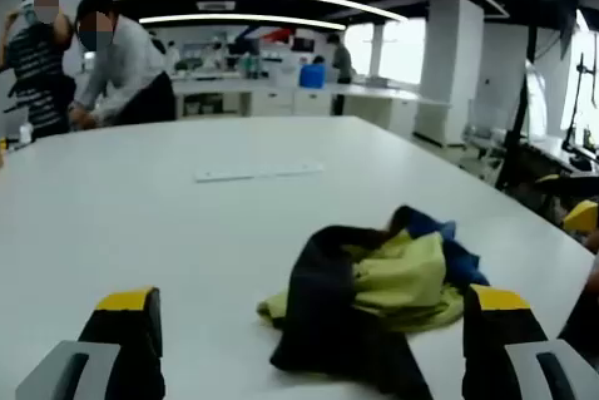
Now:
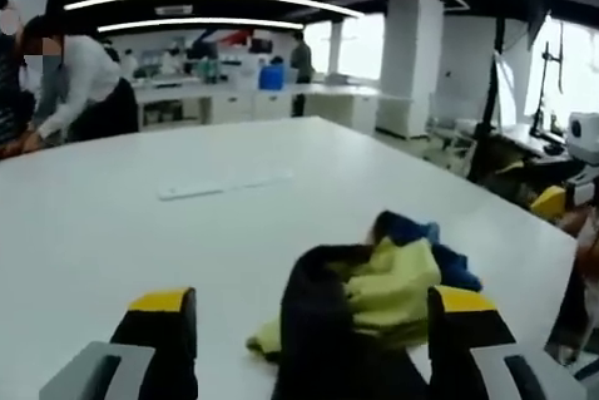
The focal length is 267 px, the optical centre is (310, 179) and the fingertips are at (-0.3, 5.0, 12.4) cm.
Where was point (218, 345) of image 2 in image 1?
[230, 309]
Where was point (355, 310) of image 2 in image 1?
[360, 288]
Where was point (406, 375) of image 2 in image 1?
[403, 358]
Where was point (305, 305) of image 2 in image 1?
[314, 278]
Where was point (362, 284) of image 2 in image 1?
[371, 265]
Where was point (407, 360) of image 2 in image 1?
[405, 343]
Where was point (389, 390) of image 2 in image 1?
[383, 369]
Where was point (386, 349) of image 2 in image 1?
[389, 330]
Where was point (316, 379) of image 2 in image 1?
[316, 347]
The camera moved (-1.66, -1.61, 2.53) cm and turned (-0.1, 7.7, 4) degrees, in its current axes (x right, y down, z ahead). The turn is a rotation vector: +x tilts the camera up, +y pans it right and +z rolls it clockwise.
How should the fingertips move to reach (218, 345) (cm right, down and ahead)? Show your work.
In image 1: (230, 309)
Lens distortion: too large to triangulate
Depth by eye ~ 21.1 cm
Right of the camera ~ -8.9 cm
Down from the camera ~ 16.1 cm
Offset = (right, down, depth) - fingertips = (-8.9, 16.1, 21.1) - (-0.3, 5.0, 12.4) = (-8.6, 11.1, 8.7) cm
If I closed now, would that point be between the fingertips? no
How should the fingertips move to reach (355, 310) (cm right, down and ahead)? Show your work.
In image 1: (360, 288)
Lens distortion: too large to triangulate
Depth by eye ~ 22.5 cm
Right of the camera ~ 4.2 cm
Down from the camera ~ 12.2 cm
Offset = (right, down, depth) - fingertips = (4.2, 12.2, 22.5) - (-0.3, 5.0, 12.4) = (4.5, 7.2, 10.1) cm
If I closed now, would that point be between the fingertips? no
